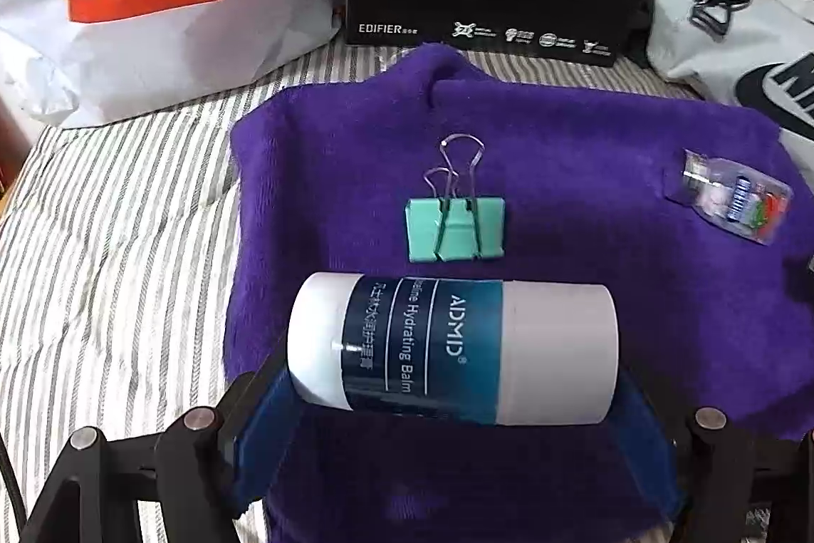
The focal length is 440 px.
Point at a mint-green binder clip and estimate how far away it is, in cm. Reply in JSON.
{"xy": [450, 226], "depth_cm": 18.5}
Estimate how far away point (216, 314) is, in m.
0.164
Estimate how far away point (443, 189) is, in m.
0.212
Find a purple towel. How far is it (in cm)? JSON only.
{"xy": [382, 507], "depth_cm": 12.6}
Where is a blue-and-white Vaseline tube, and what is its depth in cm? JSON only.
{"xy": [505, 352], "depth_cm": 8.9}
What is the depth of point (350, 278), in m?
0.103
